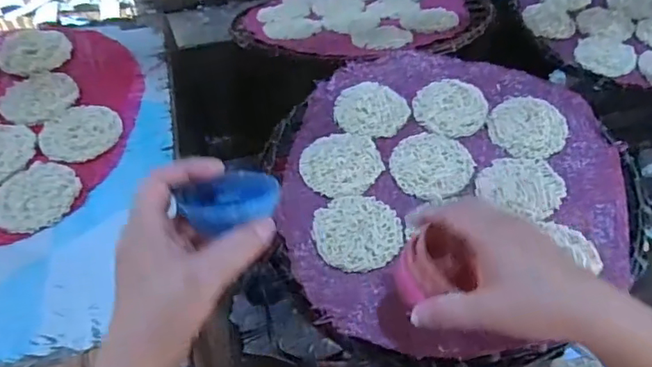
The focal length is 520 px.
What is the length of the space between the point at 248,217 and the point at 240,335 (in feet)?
1.33

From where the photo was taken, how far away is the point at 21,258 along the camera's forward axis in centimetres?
47.2

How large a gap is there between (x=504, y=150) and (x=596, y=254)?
0.14 m

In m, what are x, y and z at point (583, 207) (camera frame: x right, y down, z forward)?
(0.238, 0.023, 0.465)

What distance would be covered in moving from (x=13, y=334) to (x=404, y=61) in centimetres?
46.7

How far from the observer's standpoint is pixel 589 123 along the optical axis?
0.53 m

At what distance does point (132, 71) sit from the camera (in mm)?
633

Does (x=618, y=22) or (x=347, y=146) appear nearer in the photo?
(x=347, y=146)

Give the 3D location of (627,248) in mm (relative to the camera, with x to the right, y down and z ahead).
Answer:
(261, 56, 433)

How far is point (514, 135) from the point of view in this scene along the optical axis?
52.8 cm

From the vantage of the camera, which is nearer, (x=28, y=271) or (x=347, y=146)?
(x=28, y=271)

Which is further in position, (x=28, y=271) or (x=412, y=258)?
(x=28, y=271)

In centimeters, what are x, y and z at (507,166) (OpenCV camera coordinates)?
(18.1, -1.7, 50.6)

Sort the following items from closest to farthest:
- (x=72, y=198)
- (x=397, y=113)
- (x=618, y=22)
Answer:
(x=72, y=198), (x=397, y=113), (x=618, y=22)

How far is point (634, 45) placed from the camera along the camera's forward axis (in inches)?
28.39

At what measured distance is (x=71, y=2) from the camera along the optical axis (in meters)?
0.98

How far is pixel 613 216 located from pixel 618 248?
0.03 metres

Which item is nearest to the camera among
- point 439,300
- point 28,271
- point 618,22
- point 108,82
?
point 439,300

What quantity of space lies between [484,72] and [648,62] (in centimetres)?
27.5

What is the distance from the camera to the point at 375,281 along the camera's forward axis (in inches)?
17.26

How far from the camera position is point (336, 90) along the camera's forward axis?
0.58m

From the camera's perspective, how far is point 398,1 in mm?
810

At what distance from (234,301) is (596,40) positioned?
0.62 metres
